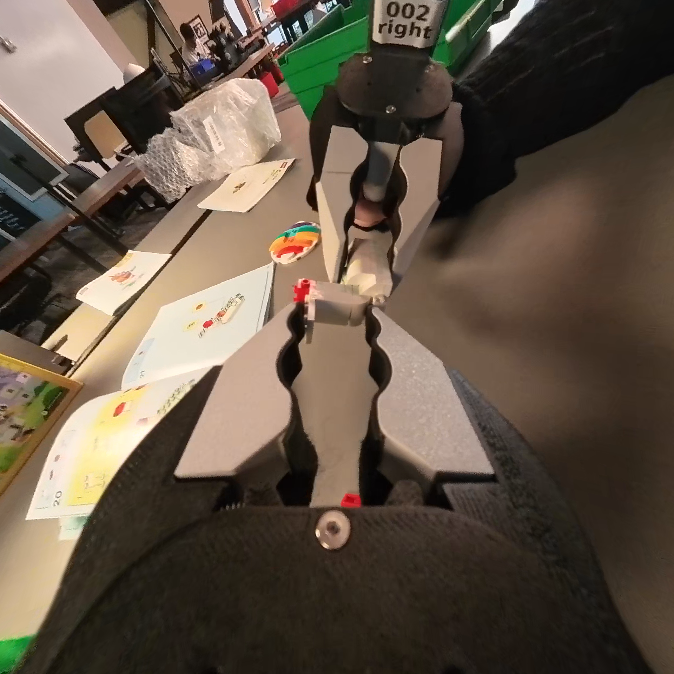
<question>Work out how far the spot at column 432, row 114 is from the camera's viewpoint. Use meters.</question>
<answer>0.17 m</answer>
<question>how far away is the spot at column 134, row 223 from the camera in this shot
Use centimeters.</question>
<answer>359 cm</answer>
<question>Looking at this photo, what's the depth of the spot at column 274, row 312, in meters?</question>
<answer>0.27 m</answer>
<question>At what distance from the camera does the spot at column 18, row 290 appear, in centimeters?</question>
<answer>214 cm</answer>
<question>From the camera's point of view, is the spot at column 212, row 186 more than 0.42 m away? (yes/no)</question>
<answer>yes</answer>
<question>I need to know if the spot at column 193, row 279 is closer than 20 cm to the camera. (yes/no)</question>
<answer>no</answer>
